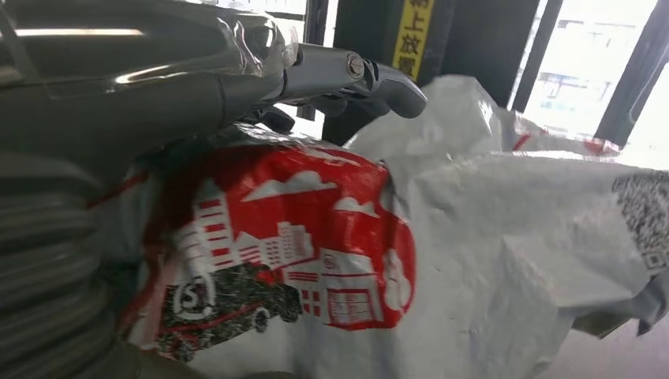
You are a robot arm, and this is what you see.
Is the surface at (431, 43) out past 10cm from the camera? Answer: Yes.
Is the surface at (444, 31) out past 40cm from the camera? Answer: No.
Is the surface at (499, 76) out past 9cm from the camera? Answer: Yes.
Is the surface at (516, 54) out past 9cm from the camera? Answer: Yes.
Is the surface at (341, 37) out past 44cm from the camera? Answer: No.
